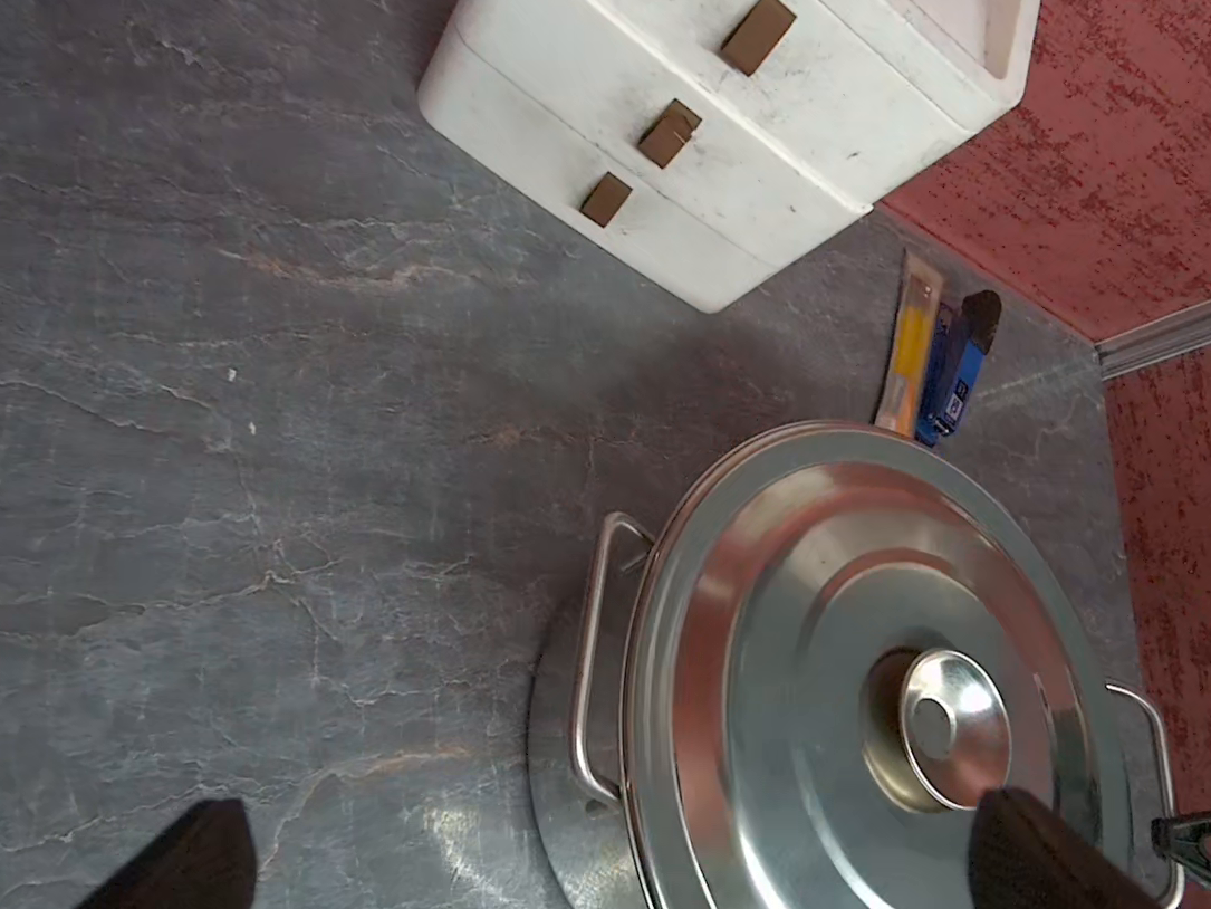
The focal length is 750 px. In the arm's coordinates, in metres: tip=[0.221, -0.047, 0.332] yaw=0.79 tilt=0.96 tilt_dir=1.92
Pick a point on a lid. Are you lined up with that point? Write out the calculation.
Lid: at (861, 671)
Where the gripper would land if lowered vertically: (258, 746)
Gap right in the image ≈ 0.219 m
Gap up in the image ≈ 0.027 m
Image right, in the arm's axes = (cos(yaw), sin(yaw)) = (cos(0.79), sin(0.79)) = (0.704, 0.710)
Image up, in the arm's axes = (-sin(yaw), cos(yaw)) = (-0.710, 0.704)
Move = gap right × image right + gap up × image up = 0.219 × (0.704, 0.710) + 0.027 × (-0.710, 0.704) = (0.135, 0.174) m
New position = tip + move = (0.221, -0.047) + (0.135, 0.174) = (0.356, 0.127) m
Distance to move = √(0.135² + 0.174²) = 0.220 m
Lined up (within 0.02 m)? 0.220 ≥ 0.02, so no
